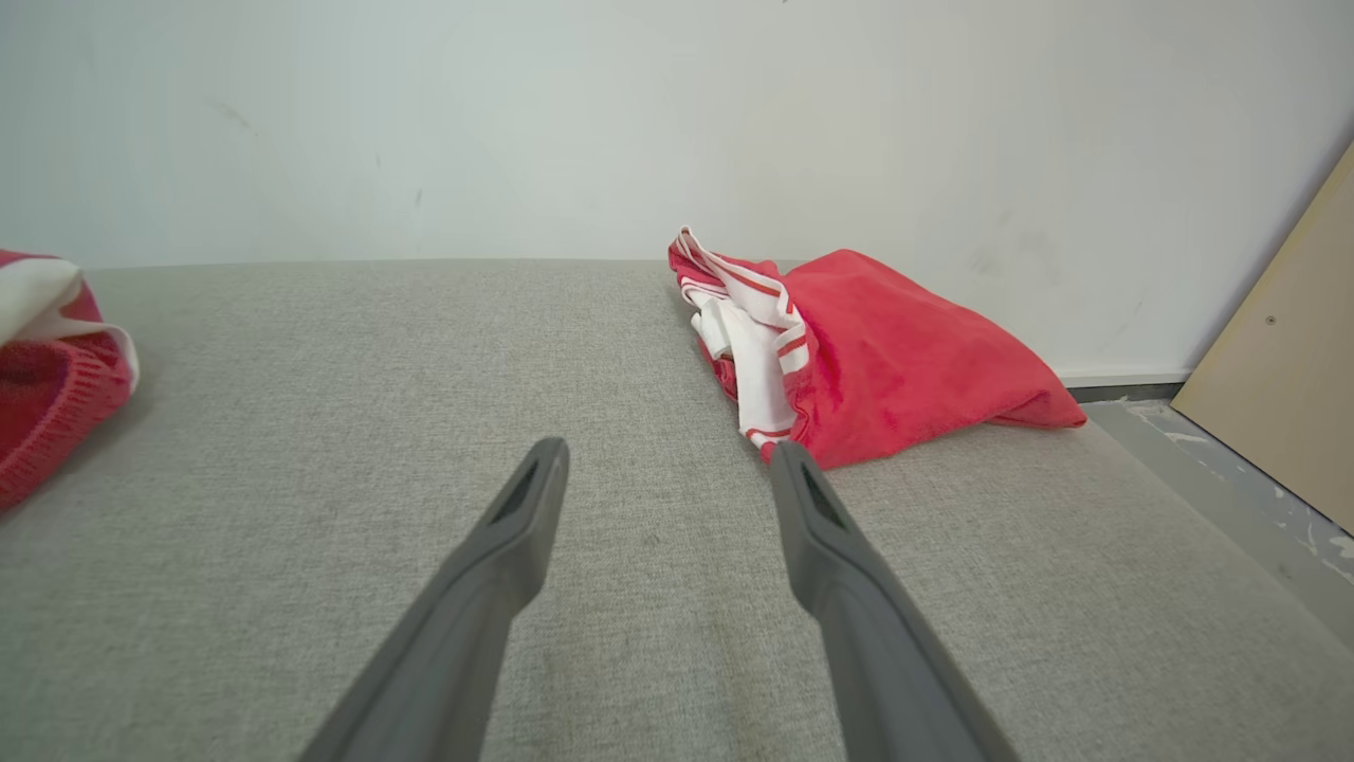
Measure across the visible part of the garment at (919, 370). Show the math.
True size ~ 19.4 cm
Edge pixels: (700, 340), (1066, 390)
Apparent size = sqrt((1066 - 700)**2 + (390 - 340)**2) = 369 px
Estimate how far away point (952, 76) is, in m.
0.564
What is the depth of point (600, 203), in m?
0.585
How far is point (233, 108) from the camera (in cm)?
47.5
